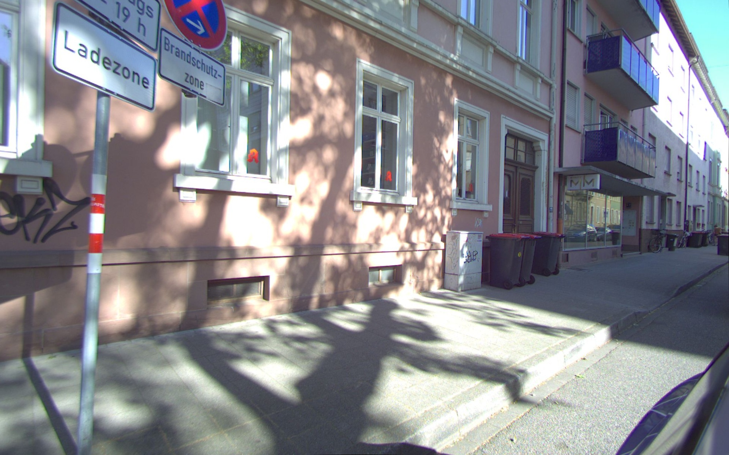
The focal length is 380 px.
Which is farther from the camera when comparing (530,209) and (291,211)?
(530,209)

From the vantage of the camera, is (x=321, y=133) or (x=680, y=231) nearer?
(x=321, y=133)

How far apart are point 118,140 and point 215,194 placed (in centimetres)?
107

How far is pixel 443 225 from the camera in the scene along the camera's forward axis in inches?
286

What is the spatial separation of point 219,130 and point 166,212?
1463 millimetres

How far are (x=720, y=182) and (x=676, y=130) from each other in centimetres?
2048

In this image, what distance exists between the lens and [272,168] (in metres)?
5.04

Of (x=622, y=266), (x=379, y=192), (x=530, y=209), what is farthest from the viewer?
(x=622, y=266)

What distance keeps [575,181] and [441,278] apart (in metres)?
6.41

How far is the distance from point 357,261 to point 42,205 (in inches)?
148

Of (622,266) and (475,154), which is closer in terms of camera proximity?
(475,154)

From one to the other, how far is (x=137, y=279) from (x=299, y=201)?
2119mm

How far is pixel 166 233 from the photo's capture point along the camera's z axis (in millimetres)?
4056

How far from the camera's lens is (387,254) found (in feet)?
20.2

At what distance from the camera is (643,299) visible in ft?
23.9

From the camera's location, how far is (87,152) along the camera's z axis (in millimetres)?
3566

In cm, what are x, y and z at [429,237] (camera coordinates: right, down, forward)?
(129, 26, 695)

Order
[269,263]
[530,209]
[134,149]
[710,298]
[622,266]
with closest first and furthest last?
[134,149] < [269,263] < [710,298] < [530,209] < [622,266]

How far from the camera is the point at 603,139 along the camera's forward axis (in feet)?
38.3

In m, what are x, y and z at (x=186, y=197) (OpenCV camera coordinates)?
(-1.92, -0.27, 4.17)

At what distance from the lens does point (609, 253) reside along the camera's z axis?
1394 centimetres

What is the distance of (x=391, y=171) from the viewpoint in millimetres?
6898

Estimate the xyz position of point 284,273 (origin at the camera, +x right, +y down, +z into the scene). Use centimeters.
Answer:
(-97, 63, 490)
